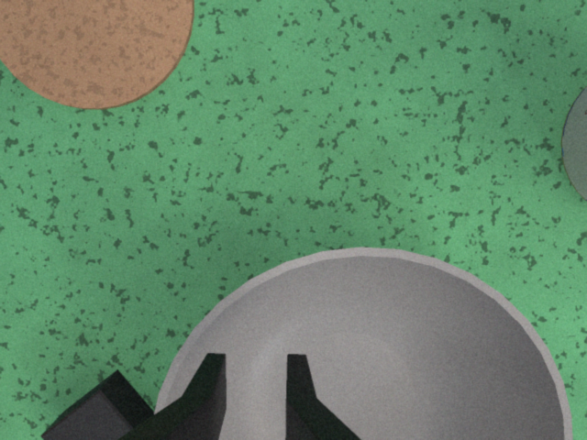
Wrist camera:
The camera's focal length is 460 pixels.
- What is the true 3D distance from the coaster at pixel (94, 47) to the bowl at pixel (380, 352)? I need it in mm. Roughly is fine. Digits only.
= 180
- What distance is the bowl at pixel (380, 352) from the camera at? I need it in mm. Roughly is fine. Digits only.
= 206
- depth from camera for the coaster at pixel (94, 47)
I need it in mm. Roughly is fine. Digits only.
= 191
- Is the point at (334, 401) nearer than 340 mm to the camera or not? Write 1 for yes and 0 for no.
= 1
- Could you estimate how far the point at (520, 52) is from the camera? I need it in mm. Roughly is fine. Digits only.
= 198
- Distance of the point at (421, 61) from camera < 100 mm? Write 1 for yes and 0 for no.
= 0
